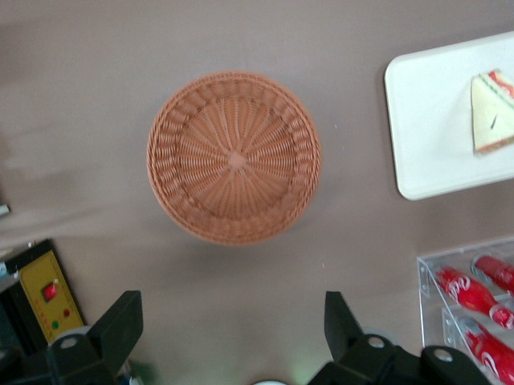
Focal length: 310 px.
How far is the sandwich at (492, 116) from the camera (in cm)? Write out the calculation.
True size ~ 14.6 cm
Endpoints: (492, 70), (492, 150)
Size in pixels = 150 - 70 = 80 px
Depth = focal length * true size / size in pixels = 310 * 14.6 / 80 = 56.6 cm
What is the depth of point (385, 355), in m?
0.097
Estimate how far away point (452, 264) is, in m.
0.636
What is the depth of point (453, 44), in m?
0.558
